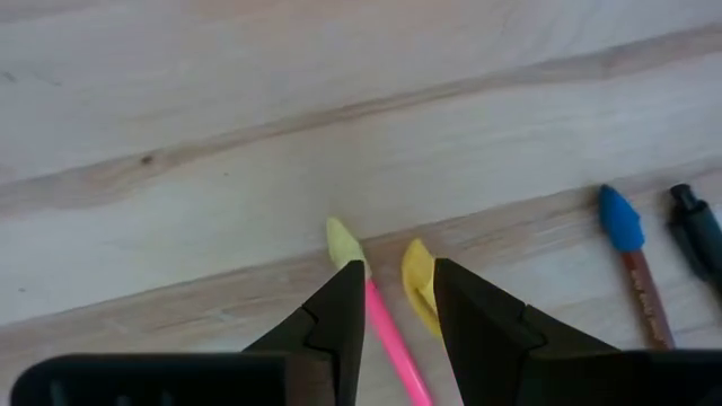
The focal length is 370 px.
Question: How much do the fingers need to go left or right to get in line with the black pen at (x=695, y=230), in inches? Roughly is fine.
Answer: Right: 5 in.

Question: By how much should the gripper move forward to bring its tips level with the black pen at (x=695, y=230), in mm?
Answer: 36 mm.

